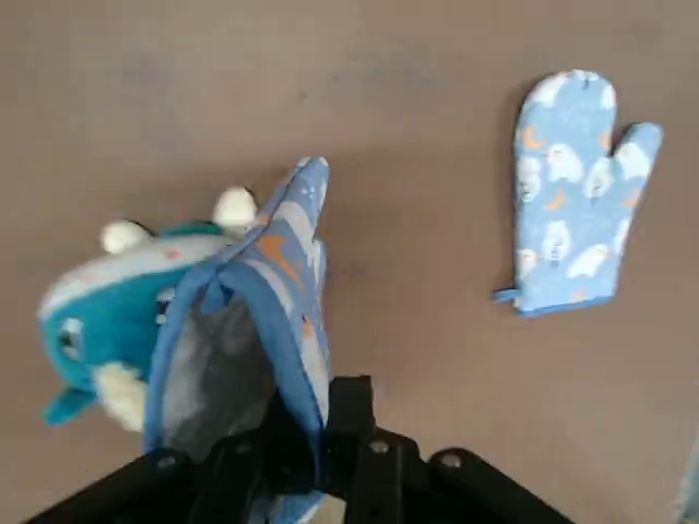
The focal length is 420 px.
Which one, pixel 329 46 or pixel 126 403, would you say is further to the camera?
pixel 329 46

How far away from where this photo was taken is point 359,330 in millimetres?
472

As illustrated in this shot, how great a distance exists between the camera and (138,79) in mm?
344

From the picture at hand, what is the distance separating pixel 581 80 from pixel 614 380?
412 mm

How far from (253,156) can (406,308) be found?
229 millimetres

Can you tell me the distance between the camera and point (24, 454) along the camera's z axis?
438mm

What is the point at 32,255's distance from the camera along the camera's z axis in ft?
1.225

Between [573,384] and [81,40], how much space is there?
662 millimetres

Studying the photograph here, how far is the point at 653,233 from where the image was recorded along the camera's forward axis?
0.511 metres

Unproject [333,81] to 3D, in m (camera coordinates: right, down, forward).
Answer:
(-0.017, -0.166, 0.376)

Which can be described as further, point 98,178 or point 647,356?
point 647,356

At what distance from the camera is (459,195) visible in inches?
17.34

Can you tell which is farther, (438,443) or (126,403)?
(438,443)

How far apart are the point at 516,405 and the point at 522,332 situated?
0.113 meters

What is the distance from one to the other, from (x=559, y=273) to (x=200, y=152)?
40.0 cm

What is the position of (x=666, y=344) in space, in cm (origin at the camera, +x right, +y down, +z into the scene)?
(43.7, 10.9, 58.3)

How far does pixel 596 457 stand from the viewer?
637mm

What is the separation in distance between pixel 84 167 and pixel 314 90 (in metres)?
0.209

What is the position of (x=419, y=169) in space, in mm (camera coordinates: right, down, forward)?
(67, -97, 422)

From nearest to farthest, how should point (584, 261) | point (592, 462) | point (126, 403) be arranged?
1. point (126, 403)
2. point (584, 261)
3. point (592, 462)

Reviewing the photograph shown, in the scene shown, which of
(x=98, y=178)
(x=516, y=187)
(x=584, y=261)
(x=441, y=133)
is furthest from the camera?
(x=584, y=261)

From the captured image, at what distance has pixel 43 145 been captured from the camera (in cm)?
34.6

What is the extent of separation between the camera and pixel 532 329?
52.3cm
